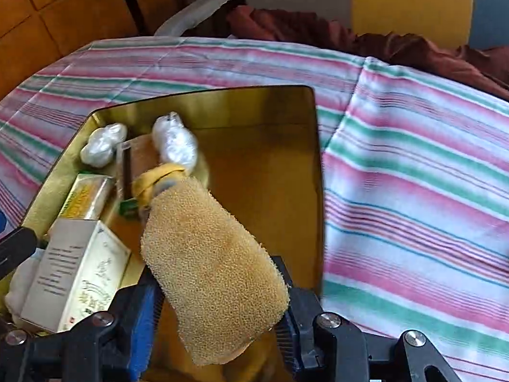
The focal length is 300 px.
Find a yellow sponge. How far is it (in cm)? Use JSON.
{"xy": [224, 288], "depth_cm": 8.9}
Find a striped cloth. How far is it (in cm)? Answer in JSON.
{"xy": [436, 168], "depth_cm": 22.9}
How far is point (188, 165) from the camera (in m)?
0.28
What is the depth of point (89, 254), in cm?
20.3
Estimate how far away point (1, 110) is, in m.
0.64
